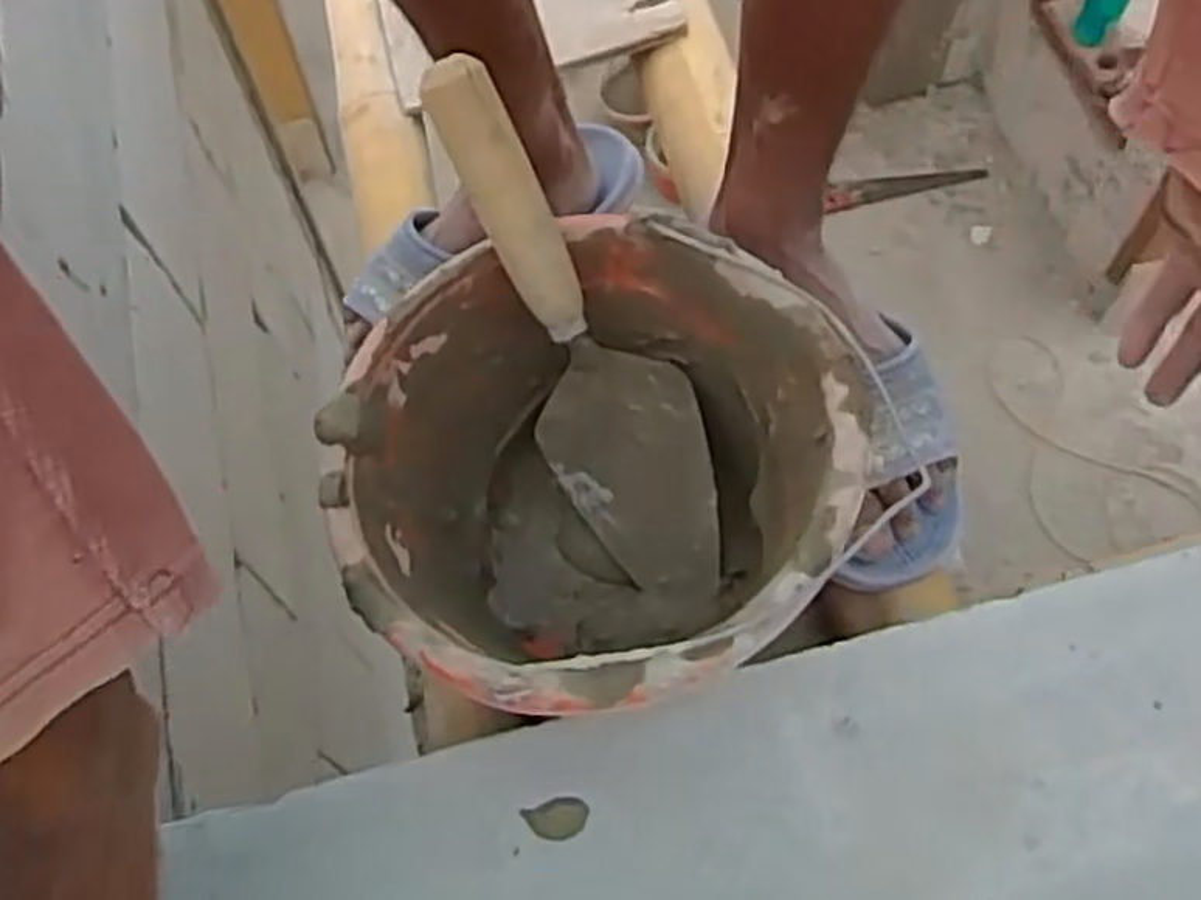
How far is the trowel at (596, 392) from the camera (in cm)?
54.0
